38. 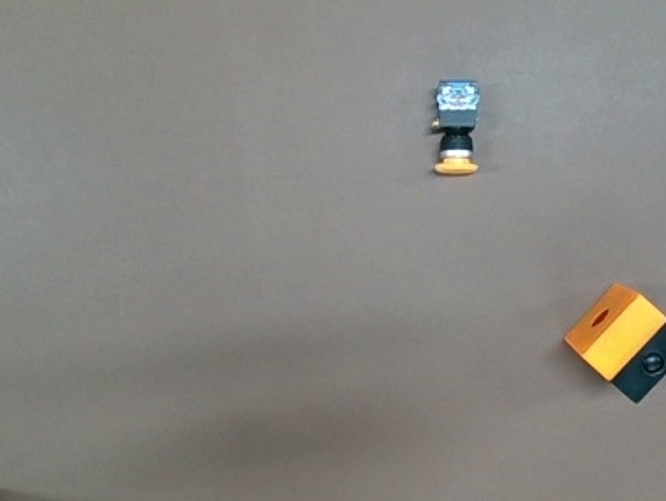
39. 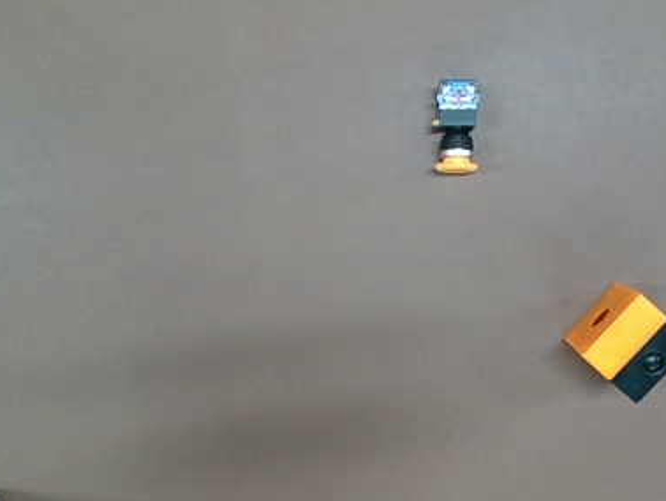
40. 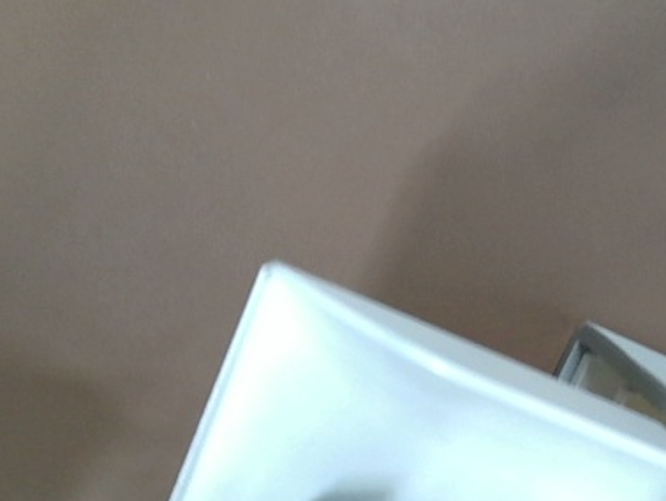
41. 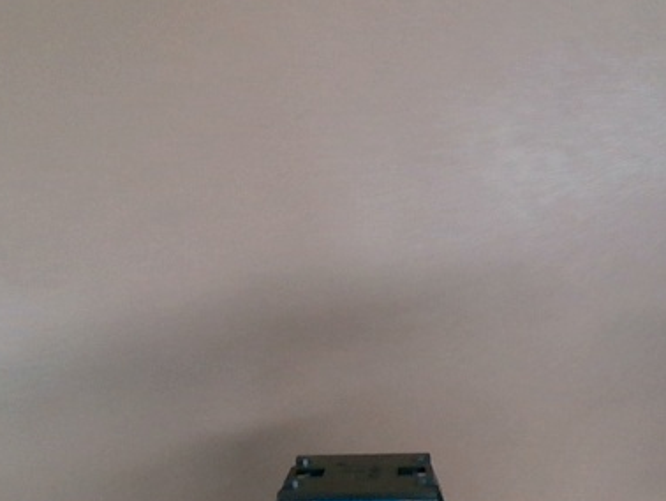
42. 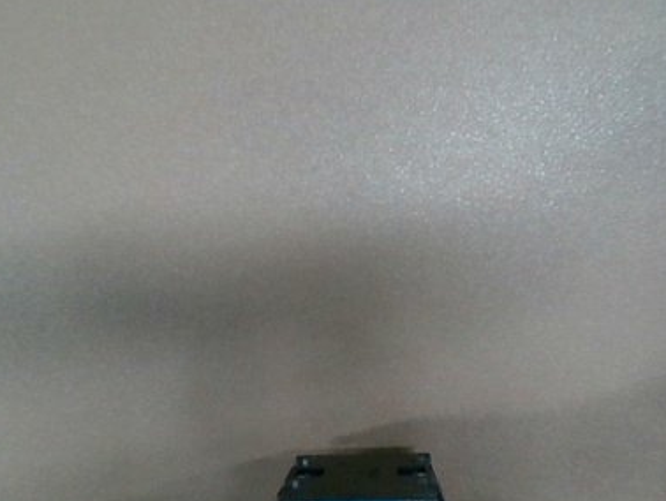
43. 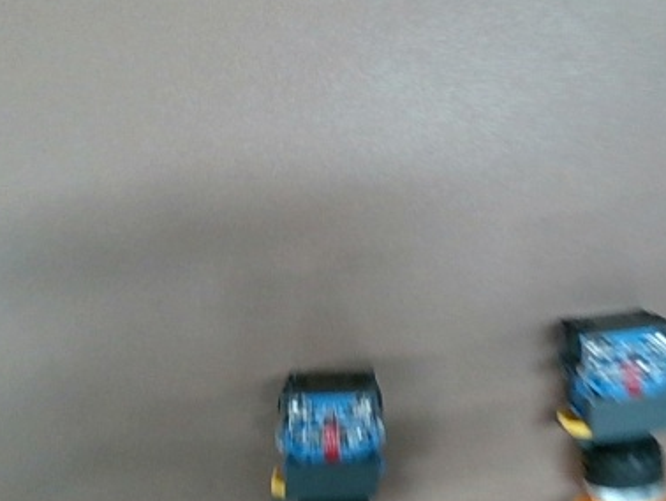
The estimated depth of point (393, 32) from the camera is 23.1 cm.
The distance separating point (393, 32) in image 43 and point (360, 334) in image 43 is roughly 10.4 cm.
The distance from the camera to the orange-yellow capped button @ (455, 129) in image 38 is 59.4 cm.
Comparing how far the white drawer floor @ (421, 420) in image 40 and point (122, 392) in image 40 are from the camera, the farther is point (122, 392) in image 40.
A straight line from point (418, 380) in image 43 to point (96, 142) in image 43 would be 13.8 cm long.
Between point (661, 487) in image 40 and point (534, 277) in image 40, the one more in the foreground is point (661, 487) in image 40.
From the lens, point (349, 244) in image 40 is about 43.2 cm away.
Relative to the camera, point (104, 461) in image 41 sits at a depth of 31.8 cm.
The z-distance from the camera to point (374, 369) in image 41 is 29.9 cm.
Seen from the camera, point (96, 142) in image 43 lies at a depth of 24.1 cm.
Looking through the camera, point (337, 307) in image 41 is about 30.1 cm away.
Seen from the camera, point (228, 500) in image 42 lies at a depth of 16.9 cm.
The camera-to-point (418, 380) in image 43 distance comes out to 24.7 cm.
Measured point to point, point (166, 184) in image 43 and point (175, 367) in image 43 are 6.5 cm apart.
